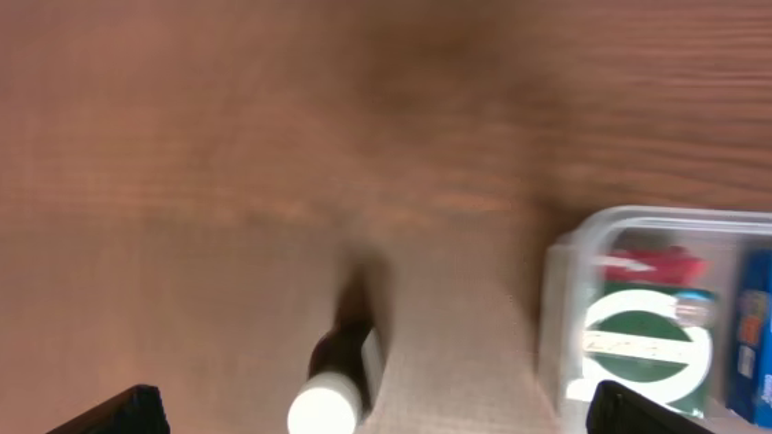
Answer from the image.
Question: Are my fingertips within 7 inches of the blue-white box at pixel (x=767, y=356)?
Answer: No

Question: The container at pixel (x=717, y=234) on the left side of the tool?
Answer: No

Question: How far ahead of the fingertips is the container at pixel (x=717, y=234), measured along the gripper's pointing direction? Measure in inches.
Answer: Around 7.1 inches forward.

